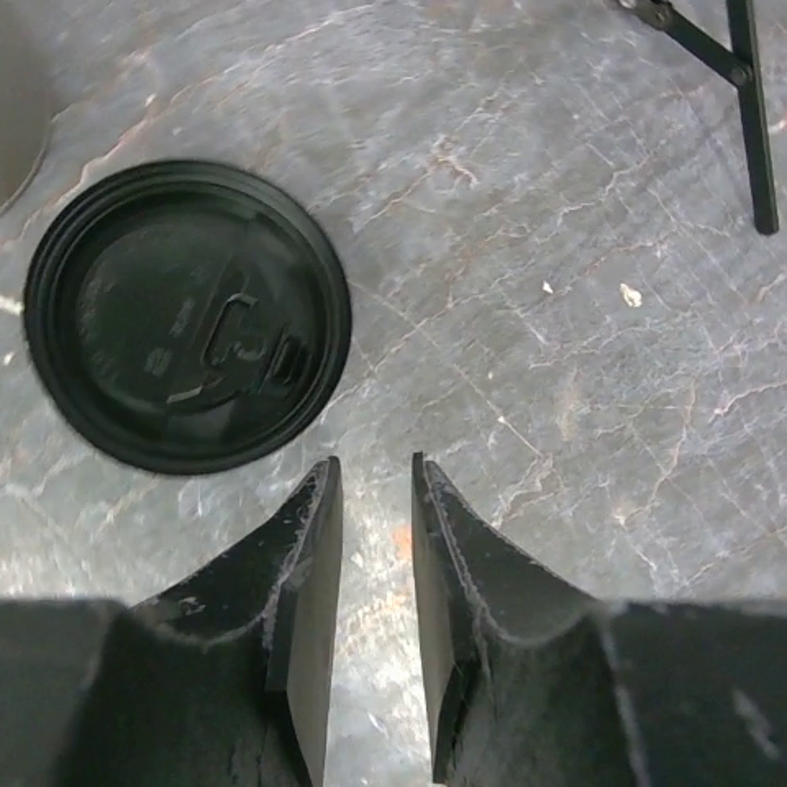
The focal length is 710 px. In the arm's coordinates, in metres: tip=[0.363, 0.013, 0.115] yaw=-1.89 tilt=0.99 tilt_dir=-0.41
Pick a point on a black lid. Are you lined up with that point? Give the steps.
Black lid: pixel (186, 287)
Spot straight below the gripper: (341, 469)
Gap right in the picture ≈ -0.050 m
Gap up in the picture ≈ 0.055 m
Picture right, in the arm's axes = (cos(yaw), sin(yaw)) = (cos(-1.89), sin(-1.89)) = (-0.314, -0.949)
Picture up, in the arm's axes = (-sin(yaw), cos(yaw)) = (0.949, -0.314)
Move = gap right * picture right + gap up * picture up = -0.050 * (-0.314, -0.949) + 0.055 * (0.949, -0.314) = (0.068, 0.030) m
Goal = tip + move = (0.363, 0.013) + (0.068, 0.030) = (0.431, 0.043) m
Distance to move = sqrt(0.068^2 + 0.030^2) = 0.074 m
Lined up (within 0.02 m)? 0.074 >= 0.02, so no
